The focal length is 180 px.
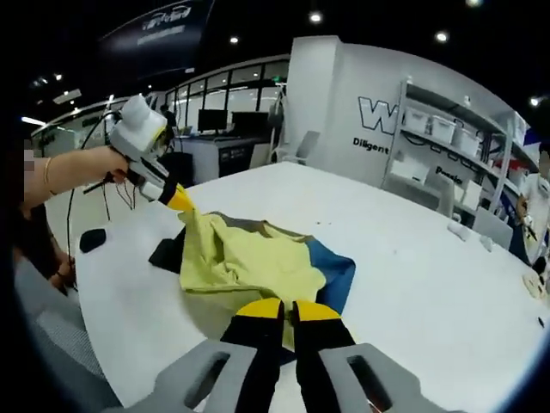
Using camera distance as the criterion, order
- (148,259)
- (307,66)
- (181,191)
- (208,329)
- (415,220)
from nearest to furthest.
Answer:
(208,329)
(181,191)
(148,259)
(415,220)
(307,66)

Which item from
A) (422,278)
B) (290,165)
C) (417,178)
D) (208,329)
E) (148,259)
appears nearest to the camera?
(208,329)

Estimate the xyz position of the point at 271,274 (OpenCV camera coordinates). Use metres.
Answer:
(-0.020, 0.089, 0.263)

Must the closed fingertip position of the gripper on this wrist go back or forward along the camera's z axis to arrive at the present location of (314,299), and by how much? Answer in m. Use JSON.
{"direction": "forward", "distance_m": 0.106}

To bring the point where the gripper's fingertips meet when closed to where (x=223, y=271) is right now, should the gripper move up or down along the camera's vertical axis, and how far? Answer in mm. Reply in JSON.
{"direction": "down", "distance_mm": 24}

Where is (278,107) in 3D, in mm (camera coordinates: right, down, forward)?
(-101, -1538, 2265)

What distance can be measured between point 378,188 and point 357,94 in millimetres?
1406

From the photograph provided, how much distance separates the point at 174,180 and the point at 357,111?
2.63 metres

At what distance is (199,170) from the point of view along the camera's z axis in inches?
86.70

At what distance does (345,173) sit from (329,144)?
1.617 ft

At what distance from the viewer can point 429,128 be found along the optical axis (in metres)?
1.35

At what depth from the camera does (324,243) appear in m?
0.42

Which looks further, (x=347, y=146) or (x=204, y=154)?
(x=347, y=146)

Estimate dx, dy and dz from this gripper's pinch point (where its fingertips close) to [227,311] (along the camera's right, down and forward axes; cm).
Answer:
(-9.7, 8.8, 10.6)

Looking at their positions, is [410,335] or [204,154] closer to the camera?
[410,335]

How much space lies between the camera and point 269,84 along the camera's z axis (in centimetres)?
299.1

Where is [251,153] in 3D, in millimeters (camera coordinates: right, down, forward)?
(-465, -859, 2375)

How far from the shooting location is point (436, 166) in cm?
179.2

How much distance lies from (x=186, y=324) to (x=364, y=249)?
40.5 cm

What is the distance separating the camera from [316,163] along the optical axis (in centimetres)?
253.7

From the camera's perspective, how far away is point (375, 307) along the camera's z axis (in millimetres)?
262

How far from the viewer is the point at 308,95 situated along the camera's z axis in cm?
210.4

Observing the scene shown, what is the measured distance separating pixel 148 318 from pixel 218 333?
4.62 inches

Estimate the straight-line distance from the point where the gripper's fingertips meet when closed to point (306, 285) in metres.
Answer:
0.14

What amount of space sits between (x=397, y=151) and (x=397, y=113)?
0.67 meters

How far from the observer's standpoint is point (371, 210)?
0.63m
